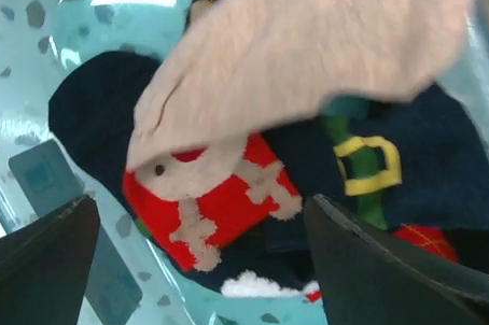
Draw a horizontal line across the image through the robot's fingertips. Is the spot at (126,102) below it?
no
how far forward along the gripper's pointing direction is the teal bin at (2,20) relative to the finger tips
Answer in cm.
~18 cm
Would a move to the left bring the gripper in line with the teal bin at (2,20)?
yes
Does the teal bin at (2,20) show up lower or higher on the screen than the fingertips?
higher
